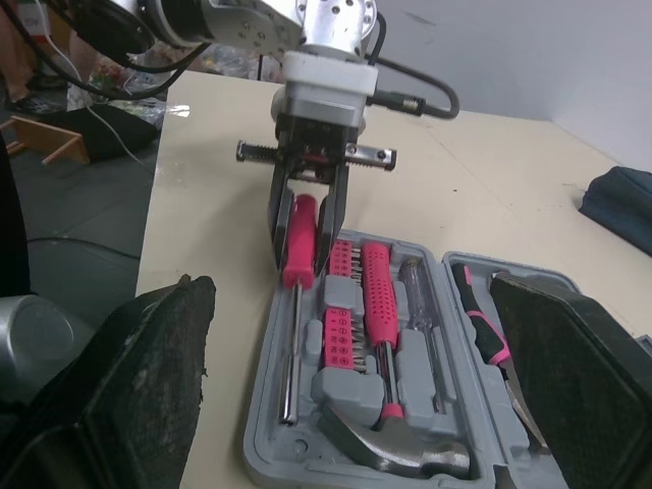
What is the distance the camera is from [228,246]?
0.300 metres

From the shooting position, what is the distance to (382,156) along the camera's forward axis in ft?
0.952

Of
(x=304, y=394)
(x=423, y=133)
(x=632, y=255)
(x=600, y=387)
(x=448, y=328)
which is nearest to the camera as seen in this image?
(x=600, y=387)

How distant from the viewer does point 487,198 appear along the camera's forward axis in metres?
0.487

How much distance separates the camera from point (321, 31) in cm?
24.3

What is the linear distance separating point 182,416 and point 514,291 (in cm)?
7.5

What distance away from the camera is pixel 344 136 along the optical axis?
0.246 meters

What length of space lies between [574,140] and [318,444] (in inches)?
33.55

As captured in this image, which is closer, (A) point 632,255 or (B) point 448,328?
(B) point 448,328

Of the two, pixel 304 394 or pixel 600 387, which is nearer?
pixel 600 387

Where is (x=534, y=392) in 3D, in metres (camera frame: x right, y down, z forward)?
(0.042, 0.029, 0.080)

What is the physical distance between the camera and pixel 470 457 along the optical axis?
0.192 metres

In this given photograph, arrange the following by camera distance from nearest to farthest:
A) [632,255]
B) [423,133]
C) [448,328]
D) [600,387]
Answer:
[600,387] → [448,328] → [632,255] → [423,133]

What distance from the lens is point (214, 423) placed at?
7.48 inches

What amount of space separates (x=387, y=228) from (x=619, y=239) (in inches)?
12.70

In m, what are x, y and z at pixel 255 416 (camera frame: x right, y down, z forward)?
(-0.034, 0.081, 0.191)

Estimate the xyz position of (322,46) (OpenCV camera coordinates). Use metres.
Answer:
(-0.002, -0.122, 0.241)

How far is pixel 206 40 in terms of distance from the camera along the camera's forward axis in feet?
0.990

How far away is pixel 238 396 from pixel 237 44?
249mm

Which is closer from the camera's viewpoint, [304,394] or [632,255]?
[304,394]

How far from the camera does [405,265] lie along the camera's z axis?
1.029 ft

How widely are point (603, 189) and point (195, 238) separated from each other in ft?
1.695

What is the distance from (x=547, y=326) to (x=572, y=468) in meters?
0.024
